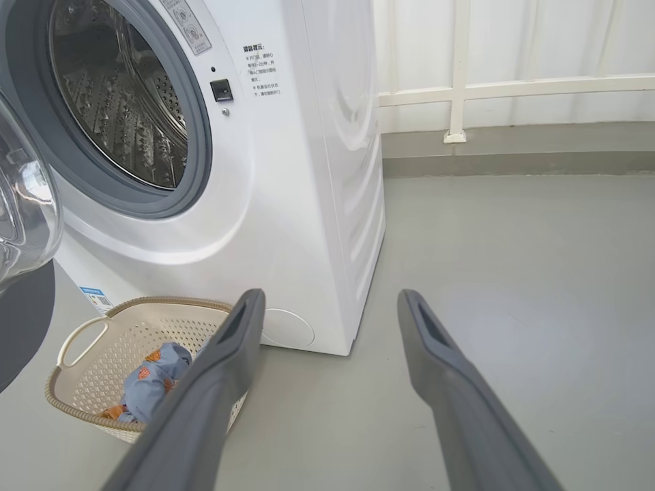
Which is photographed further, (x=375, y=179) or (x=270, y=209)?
(x=375, y=179)

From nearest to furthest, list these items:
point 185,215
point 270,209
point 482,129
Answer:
point 270,209 < point 185,215 < point 482,129

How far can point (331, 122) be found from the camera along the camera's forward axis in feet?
1.353

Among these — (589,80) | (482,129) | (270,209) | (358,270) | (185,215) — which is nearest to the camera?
(270,209)

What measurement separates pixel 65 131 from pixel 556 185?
1.157 meters

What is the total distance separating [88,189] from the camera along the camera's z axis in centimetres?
51.7

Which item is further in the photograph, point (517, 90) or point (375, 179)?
point (517, 90)

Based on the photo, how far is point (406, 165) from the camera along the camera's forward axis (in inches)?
44.27

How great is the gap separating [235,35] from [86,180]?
0.366 metres

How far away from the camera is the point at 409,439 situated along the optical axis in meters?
0.472

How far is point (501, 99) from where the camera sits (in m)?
1.171

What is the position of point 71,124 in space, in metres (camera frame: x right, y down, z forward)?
(-0.408, -0.194, 0.524)

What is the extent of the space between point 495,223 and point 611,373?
0.437m

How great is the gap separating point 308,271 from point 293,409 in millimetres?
235

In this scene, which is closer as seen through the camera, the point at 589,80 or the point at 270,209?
the point at 270,209

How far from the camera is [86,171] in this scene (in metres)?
0.522

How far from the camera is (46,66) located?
463mm

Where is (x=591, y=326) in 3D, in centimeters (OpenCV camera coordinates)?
(44.7, 13.8, 57.1)

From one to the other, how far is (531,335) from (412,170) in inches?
26.91

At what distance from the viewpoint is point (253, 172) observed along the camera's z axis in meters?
0.394

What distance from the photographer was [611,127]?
1.073 m

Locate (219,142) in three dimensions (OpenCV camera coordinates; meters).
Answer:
(-0.129, -0.123, 0.404)

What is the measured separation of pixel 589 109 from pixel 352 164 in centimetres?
106.4
